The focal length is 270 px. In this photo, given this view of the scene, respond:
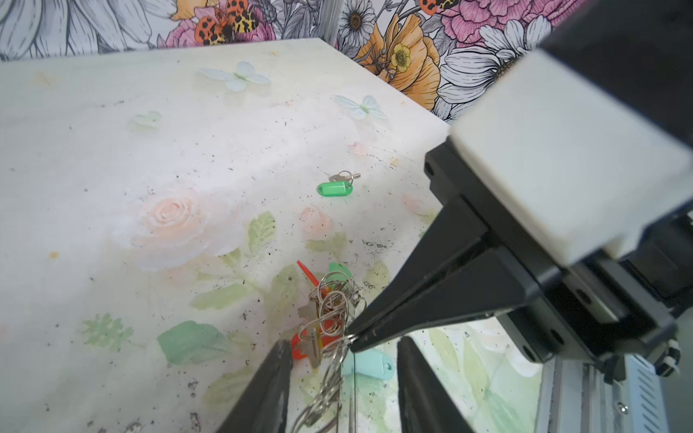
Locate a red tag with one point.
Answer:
(298, 351)

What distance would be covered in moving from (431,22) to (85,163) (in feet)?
2.287

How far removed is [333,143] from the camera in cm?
44.4

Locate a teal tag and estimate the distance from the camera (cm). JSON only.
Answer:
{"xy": [369, 365], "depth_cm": 24.9}

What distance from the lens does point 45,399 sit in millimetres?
179

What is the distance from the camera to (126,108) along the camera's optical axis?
0.357m

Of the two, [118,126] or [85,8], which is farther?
[85,8]

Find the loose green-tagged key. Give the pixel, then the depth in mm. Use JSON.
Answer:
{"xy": [336, 187], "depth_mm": 370}

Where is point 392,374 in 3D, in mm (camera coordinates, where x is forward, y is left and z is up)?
(251, -40, -130)

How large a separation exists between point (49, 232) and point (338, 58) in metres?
0.640

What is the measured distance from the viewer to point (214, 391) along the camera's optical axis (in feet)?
0.681

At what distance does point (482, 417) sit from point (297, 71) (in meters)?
0.596

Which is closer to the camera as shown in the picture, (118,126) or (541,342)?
(541,342)

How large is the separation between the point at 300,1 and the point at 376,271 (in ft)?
2.257

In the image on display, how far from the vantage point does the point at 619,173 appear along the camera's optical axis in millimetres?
40

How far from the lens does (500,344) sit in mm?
305

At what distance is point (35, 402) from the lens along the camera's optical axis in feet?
0.582

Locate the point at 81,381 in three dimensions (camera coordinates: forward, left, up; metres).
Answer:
(0.189, 0.178, -0.103)

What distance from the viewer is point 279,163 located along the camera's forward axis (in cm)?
37.7
